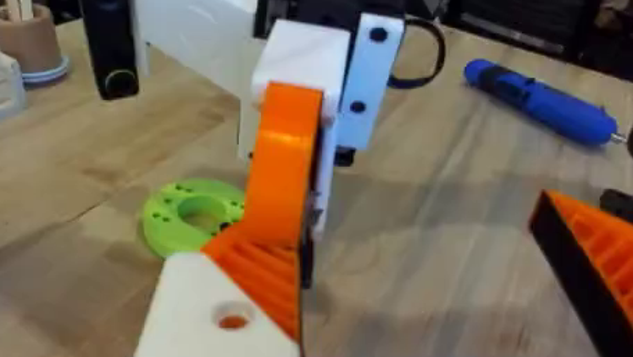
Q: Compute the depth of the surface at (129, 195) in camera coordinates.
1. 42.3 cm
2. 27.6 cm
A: 1. 42.3 cm
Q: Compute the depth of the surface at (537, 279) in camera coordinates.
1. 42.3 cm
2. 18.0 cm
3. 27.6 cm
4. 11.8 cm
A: 1. 42.3 cm
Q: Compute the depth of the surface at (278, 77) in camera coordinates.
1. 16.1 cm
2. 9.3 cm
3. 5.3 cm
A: 1. 16.1 cm
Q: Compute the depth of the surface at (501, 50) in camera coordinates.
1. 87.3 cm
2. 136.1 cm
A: 1. 87.3 cm
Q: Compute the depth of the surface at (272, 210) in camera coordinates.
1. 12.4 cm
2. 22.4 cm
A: 1. 12.4 cm
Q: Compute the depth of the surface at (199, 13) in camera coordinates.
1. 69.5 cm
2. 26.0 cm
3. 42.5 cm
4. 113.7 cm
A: 2. 26.0 cm
